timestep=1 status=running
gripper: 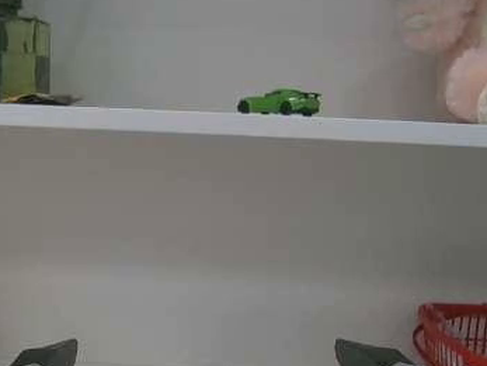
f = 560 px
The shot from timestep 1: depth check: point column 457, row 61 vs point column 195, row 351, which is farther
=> point column 195, row 351
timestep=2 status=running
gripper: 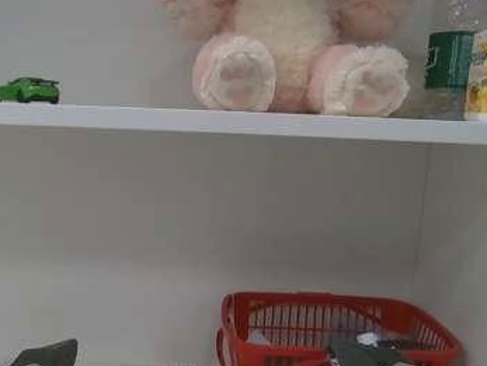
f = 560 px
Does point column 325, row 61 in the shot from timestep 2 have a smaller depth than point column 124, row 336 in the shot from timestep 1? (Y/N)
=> Y
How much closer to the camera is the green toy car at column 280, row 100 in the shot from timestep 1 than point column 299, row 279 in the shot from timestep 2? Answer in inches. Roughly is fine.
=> 9 inches
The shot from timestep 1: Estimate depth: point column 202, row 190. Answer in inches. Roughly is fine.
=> 28 inches
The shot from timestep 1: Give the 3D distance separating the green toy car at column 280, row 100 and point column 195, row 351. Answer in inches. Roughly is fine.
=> 15 inches
